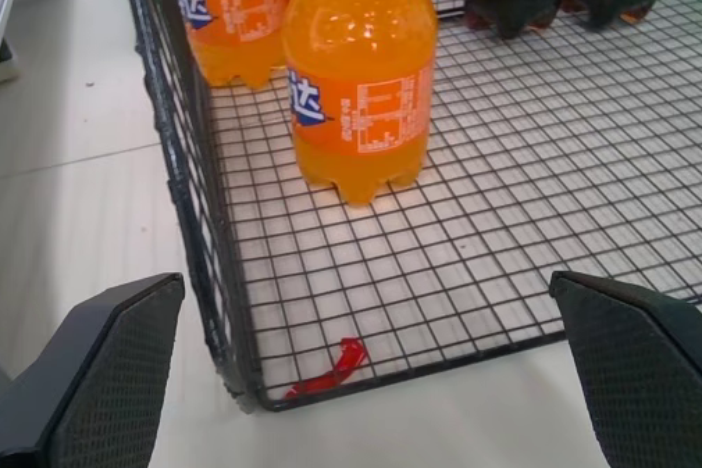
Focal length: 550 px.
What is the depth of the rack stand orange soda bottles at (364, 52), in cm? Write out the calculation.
Real size ≈ 5.8 cm
Edges: (285, 52), (435, 52)
Apparent size = 435 − 285 = 150 px
Distance = focal length × real size / apparent size = 550 × 5.8 / 150 = 21.3 cm
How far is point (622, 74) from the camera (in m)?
0.32
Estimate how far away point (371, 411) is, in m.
0.18
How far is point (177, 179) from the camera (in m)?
0.11
